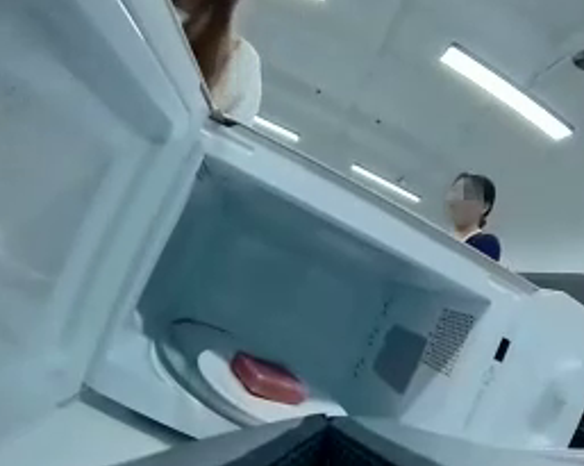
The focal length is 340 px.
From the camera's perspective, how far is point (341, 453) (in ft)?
0.302

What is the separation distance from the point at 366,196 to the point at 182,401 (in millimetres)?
213

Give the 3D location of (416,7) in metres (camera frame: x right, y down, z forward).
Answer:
(1.147, -2.159, 2.801)

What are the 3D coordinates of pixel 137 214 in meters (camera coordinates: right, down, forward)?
(-0.100, -0.012, 0.213)

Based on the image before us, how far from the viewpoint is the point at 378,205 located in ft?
0.871

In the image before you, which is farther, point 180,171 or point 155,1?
point 180,171

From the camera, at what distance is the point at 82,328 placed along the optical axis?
0.199 metres

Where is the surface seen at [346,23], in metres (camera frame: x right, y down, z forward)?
(0.566, -2.313, 3.419)

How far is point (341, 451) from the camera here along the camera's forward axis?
0.092 meters

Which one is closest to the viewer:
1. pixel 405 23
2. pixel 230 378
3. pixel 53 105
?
pixel 53 105

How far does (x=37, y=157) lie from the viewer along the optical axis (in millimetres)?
123

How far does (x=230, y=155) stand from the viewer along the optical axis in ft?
0.845

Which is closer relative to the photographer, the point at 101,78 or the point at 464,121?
the point at 101,78

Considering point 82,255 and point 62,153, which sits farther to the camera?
point 82,255

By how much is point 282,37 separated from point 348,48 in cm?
90.9

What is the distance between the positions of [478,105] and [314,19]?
6.942 ft

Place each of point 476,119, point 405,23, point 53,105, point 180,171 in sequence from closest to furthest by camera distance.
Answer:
1. point 53,105
2. point 180,171
3. point 405,23
4. point 476,119

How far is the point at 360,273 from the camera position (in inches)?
20.13

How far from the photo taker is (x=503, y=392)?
0.254 meters

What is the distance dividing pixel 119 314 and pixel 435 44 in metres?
3.814

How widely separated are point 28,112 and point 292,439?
14.3 centimetres

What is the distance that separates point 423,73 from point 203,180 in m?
3.985

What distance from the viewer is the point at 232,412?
23.9cm
